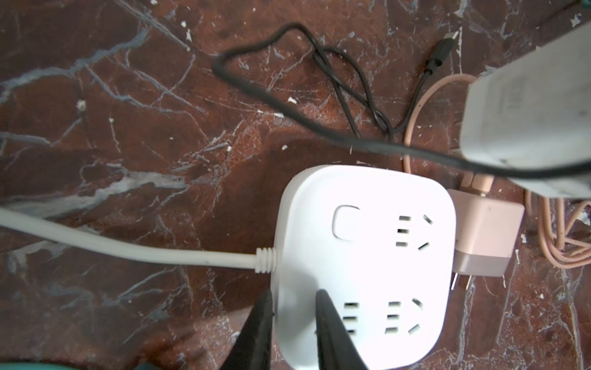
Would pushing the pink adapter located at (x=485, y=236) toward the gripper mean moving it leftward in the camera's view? yes
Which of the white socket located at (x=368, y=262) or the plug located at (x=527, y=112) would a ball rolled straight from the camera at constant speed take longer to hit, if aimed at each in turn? the white socket
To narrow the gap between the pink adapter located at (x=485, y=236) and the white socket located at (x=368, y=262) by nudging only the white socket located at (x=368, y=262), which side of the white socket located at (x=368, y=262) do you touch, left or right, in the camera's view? left
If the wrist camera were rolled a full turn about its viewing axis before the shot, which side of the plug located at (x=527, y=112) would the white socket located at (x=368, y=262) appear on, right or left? left
